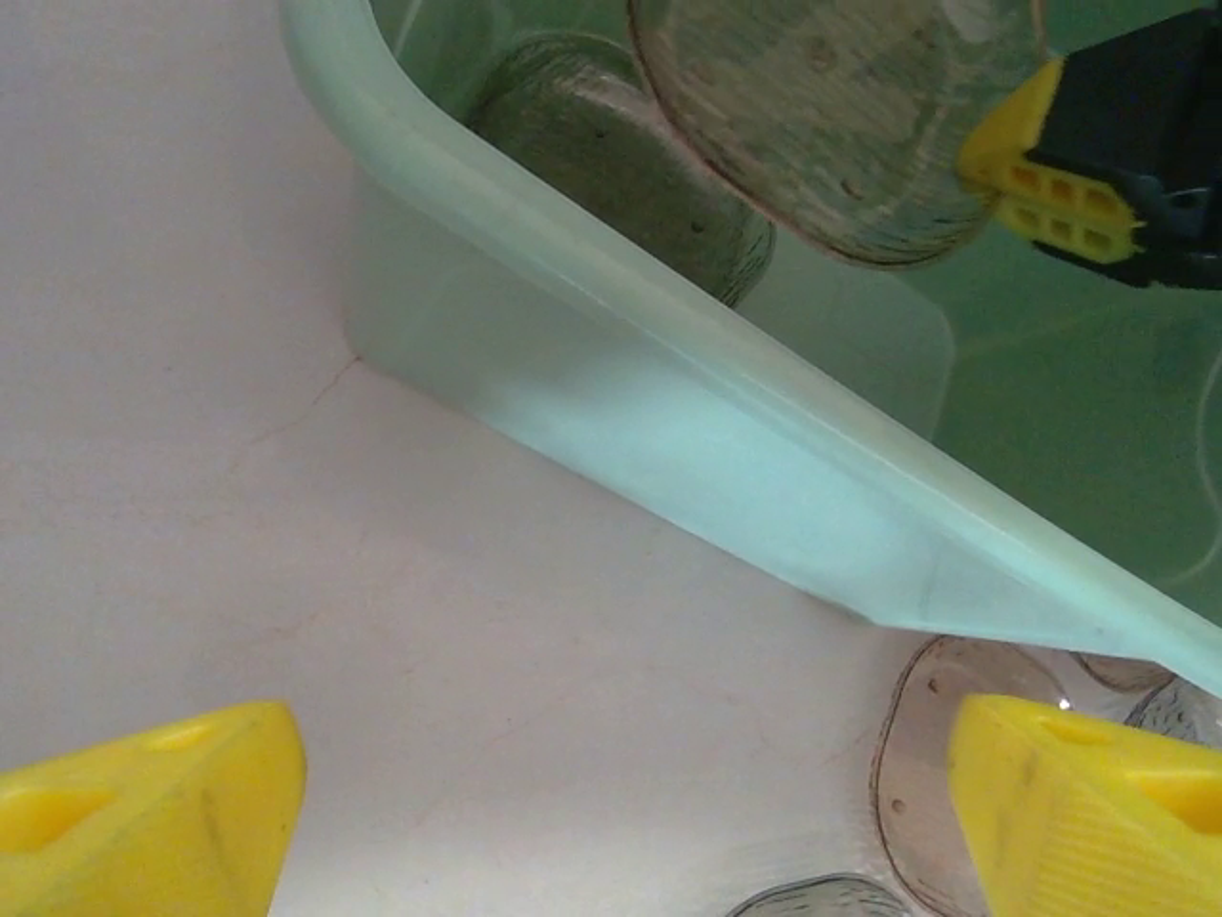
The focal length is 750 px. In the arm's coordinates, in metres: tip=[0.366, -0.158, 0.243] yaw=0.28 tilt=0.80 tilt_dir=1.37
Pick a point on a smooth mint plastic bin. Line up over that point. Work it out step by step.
Smooth mint plastic bin: at (808, 428)
Where the gripper would land: (375, 674)
Error right in the picture ≈ 0.059 m
Error up in the picture ≈ 0.055 m
Picture right, in the arm's axes = (cos(yaw), sin(yaw)) = (cos(0.28), sin(0.28)) = (0.961, 0.276)
Picture up, in the arm's axes = (-sin(yaw), cos(yaw)) = (-0.276, 0.961)
Move = error right × picture right + error up × picture up = 0.059 × (0.961, 0.276) + 0.055 × (-0.276, 0.961) = (0.042, 0.069) m
New position = tip + move = (0.366, -0.158) + (0.042, 0.069) = (0.408, -0.089) m
Length of the move = √(0.042² + 0.069²) = 0.081 m
Lined up to begin with (within 0.02 m)? 0.081 ≥ 0.02, so no
